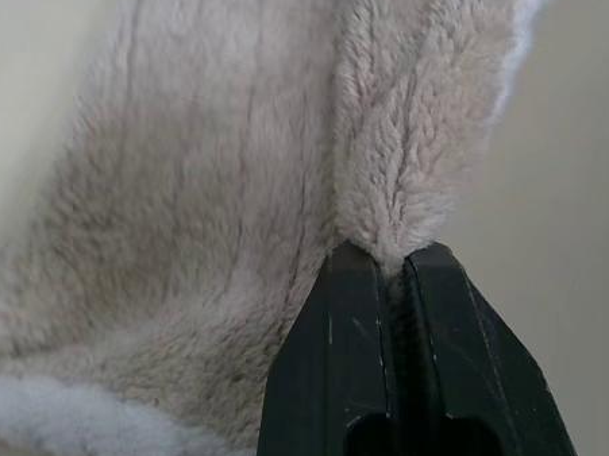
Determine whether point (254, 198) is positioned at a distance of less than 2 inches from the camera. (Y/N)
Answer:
N
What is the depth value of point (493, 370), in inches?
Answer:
2.5 inches
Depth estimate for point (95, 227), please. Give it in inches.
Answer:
3.8 inches
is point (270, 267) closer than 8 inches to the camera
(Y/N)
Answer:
Y
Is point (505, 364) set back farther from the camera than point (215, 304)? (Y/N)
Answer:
N
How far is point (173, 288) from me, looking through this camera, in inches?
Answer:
3.7 inches
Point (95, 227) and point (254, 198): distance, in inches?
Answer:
1.1 inches
